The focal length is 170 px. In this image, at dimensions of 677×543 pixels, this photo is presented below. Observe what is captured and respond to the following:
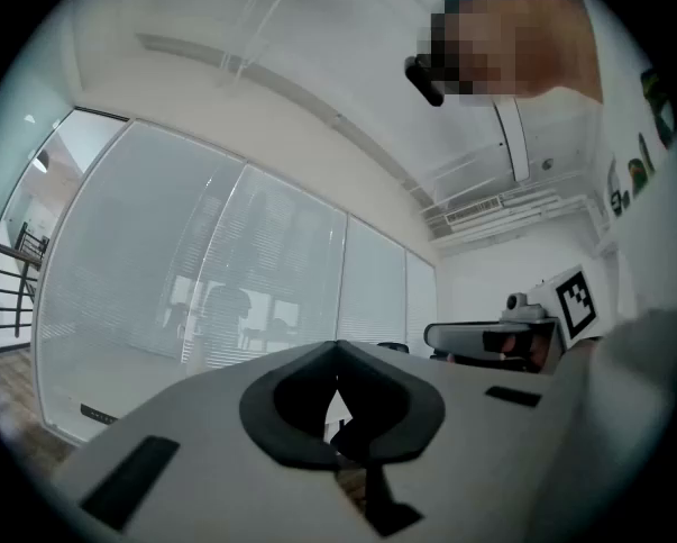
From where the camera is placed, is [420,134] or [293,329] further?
[420,134]

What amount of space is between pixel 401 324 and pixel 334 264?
3.726ft

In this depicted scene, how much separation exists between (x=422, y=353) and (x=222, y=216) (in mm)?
2764

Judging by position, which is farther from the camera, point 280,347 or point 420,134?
point 420,134

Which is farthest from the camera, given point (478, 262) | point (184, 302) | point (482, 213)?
point (478, 262)

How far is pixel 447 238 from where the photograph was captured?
8.534 feet

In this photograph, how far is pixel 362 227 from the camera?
1.749 m

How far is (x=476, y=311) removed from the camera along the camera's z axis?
228.6cm

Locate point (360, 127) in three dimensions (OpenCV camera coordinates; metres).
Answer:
(0.282, -1.788, 1.701)

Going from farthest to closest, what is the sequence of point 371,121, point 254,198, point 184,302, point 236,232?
point 371,121 > point 254,198 > point 236,232 > point 184,302

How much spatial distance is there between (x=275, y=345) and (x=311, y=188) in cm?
132.8

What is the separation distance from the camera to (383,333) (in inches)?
66.51

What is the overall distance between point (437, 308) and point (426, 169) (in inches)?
87.76

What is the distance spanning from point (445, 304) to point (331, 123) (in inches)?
128.84

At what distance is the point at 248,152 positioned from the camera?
1098mm

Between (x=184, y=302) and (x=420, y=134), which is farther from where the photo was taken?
(x=420, y=134)

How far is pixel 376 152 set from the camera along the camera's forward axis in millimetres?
2041

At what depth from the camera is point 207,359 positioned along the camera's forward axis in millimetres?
787

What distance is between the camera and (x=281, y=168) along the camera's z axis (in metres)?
1.266

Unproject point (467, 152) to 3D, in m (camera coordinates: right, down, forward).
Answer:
(1.745, -1.588, 1.645)

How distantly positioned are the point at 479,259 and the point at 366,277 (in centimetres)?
234.9

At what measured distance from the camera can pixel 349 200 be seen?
5.593 ft

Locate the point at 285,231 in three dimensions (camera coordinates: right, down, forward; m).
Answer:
(-0.403, -0.308, 1.236)
